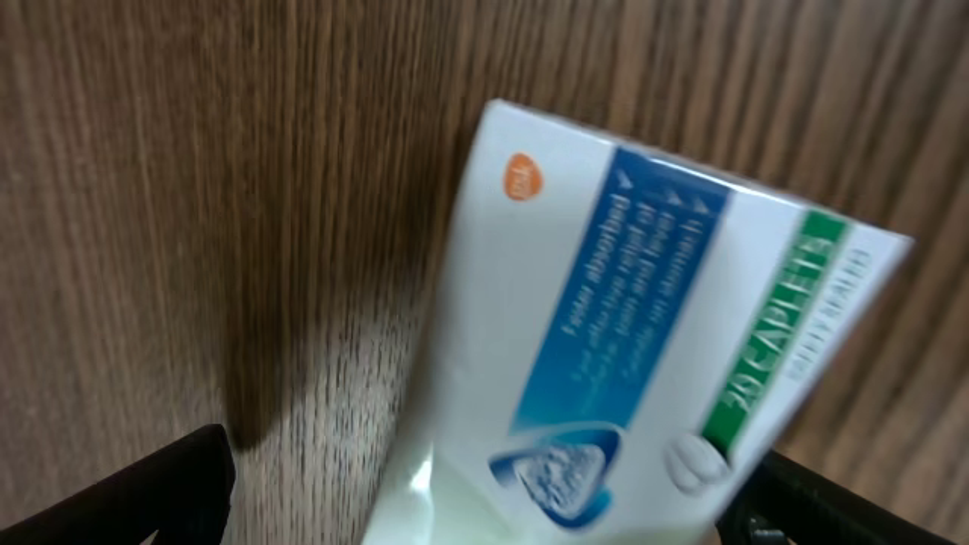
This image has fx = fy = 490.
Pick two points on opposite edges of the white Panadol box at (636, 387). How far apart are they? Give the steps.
True span ≈ 4.7 cm
Edges: (433, 321), (777, 434)
Span in the image = √((777 − 433)² + (434 − 321)²) = 362 px
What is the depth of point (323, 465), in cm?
10.3
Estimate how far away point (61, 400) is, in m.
0.10
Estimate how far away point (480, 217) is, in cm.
6.0
